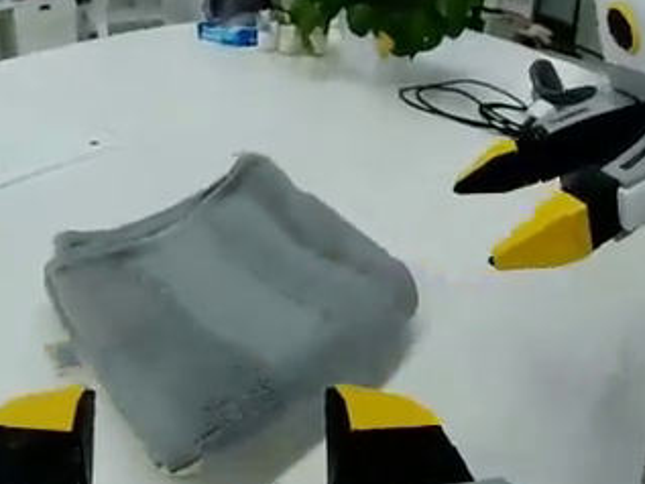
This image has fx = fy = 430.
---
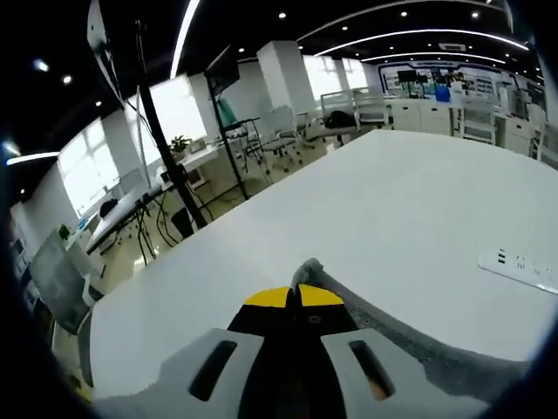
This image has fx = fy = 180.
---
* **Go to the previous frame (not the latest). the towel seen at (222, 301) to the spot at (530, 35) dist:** 271.6 inches
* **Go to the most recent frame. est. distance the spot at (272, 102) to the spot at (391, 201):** 174.7 inches
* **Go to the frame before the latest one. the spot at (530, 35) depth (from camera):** 215.4 inches
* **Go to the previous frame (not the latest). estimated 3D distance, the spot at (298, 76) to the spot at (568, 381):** 24.5 inches
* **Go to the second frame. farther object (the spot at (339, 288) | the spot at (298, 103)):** the spot at (298, 103)
